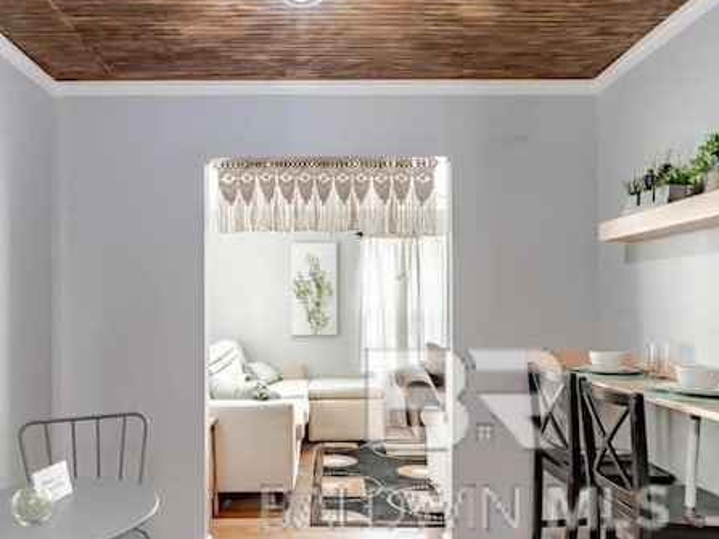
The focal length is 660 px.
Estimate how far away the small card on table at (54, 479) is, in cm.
214.8
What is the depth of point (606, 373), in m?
2.781
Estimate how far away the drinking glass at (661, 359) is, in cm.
276.2
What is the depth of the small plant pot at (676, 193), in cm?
238.7
